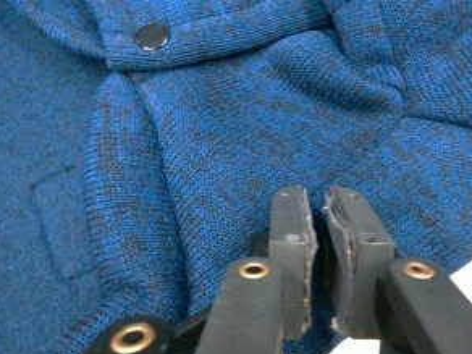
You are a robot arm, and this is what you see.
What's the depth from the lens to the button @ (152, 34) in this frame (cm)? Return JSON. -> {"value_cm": 16.1}
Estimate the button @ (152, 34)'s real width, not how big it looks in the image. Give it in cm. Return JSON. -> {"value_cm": 1.7}
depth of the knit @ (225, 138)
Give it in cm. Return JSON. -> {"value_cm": 14.8}
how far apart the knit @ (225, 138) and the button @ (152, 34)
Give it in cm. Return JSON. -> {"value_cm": 6.3}
